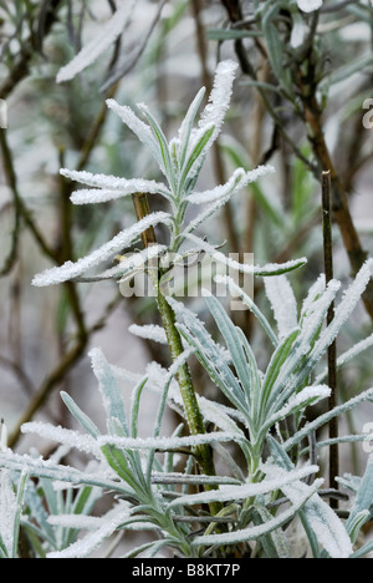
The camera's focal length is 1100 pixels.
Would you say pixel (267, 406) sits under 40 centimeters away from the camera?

yes

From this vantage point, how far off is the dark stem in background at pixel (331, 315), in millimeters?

292 millimeters

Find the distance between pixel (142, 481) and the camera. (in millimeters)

262 millimeters

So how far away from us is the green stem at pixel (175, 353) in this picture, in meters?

0.271 meters

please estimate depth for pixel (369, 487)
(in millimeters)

272 millimeters

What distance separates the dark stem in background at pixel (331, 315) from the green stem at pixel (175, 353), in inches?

1.8 inches

